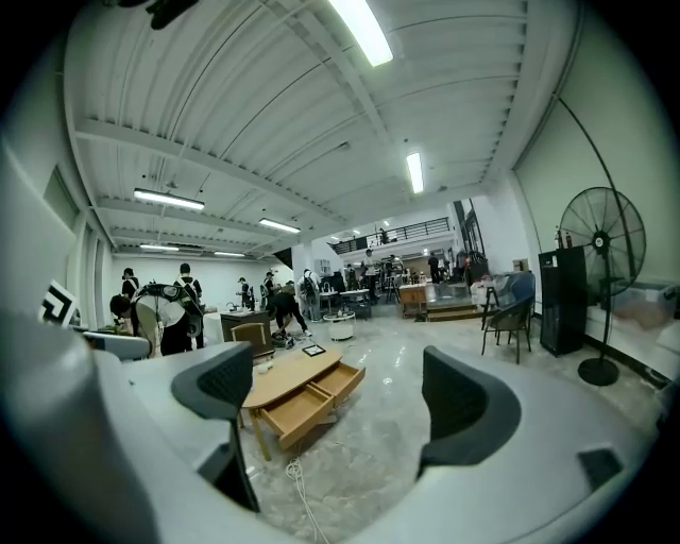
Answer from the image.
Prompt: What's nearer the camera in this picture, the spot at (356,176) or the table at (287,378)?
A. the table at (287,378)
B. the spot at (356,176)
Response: A. the table at (287,378)

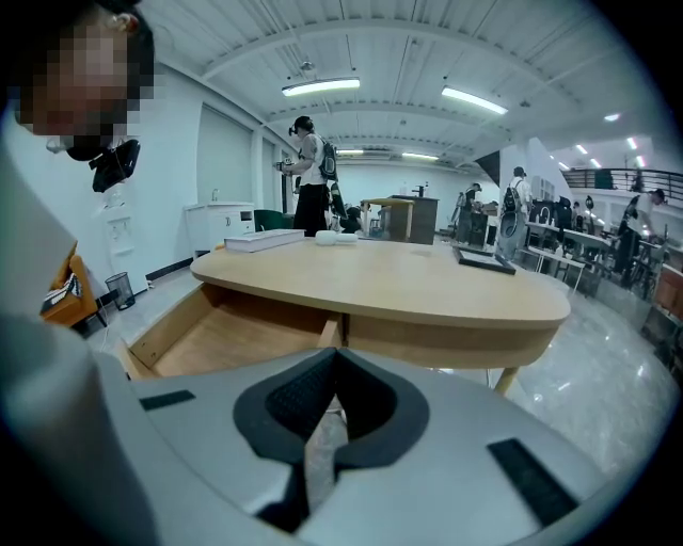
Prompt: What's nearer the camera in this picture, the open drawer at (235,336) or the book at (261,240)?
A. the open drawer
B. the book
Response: A. the open drawer

